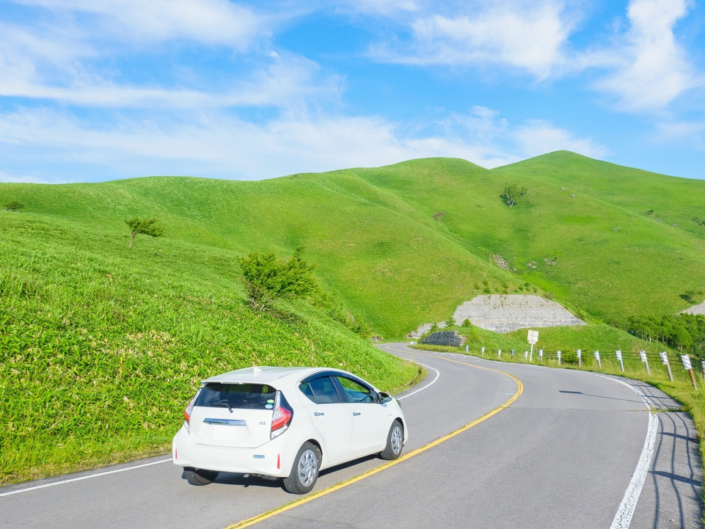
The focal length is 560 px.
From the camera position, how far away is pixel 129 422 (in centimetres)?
1114

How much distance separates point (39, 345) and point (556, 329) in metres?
72.2

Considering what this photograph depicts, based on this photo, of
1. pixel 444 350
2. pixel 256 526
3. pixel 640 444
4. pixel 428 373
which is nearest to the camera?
pixel 256 526

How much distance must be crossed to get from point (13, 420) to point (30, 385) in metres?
1.03

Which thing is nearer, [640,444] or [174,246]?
[640,444]

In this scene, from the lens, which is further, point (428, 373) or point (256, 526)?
point (428, 373)

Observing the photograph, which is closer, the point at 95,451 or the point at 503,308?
the point at 95,451

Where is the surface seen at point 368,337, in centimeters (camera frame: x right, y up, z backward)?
(178, -784, -6052)

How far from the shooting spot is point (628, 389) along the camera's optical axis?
20.1 m

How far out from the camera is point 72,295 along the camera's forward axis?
15009mm

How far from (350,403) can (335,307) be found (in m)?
41.4

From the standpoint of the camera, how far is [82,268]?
20237 mm

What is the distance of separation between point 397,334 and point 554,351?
20.7 metres

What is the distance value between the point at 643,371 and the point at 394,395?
1539 cm

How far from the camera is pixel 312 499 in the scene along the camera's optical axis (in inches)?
285

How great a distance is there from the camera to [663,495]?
7.23 m

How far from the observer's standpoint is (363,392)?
31.2ft

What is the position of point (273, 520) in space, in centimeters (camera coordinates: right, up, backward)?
(-88, -288, -636)

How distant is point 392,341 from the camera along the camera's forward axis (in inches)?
2801

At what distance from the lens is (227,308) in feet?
70.9

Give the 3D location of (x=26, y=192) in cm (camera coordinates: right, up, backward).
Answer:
(-4364, 964, -7647)

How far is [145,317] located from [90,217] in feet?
201

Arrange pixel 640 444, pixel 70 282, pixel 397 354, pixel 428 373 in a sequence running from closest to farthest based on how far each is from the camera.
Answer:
pixel 640 444, pixel 70 282, pixel 428 373, pixel 397 354
